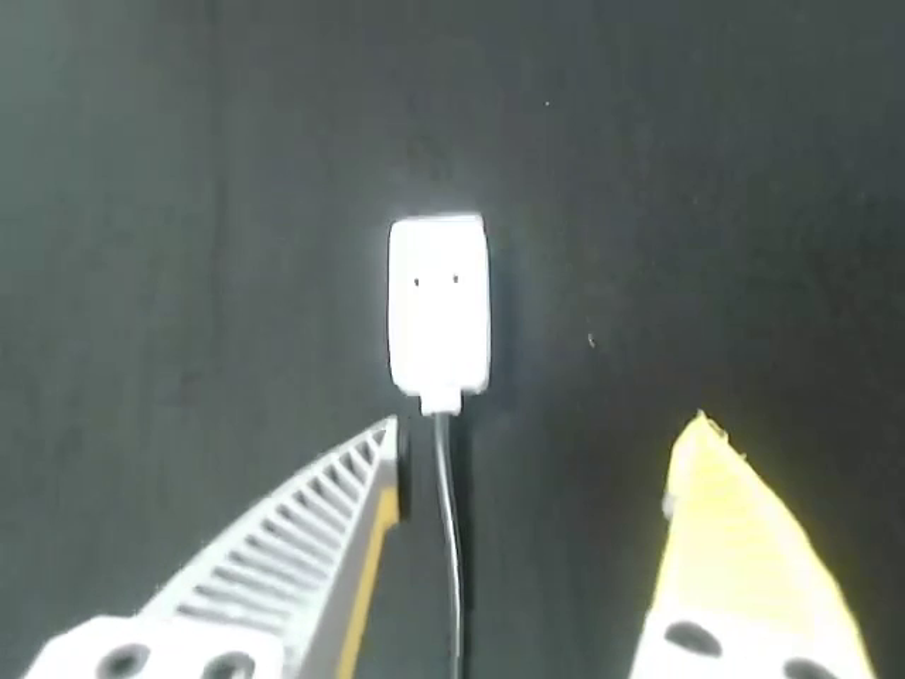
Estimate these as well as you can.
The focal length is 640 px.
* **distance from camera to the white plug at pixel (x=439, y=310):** 0.187 metres.
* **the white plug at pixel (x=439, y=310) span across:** 0.030 metres.
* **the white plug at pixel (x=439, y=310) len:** 0.061 metres.
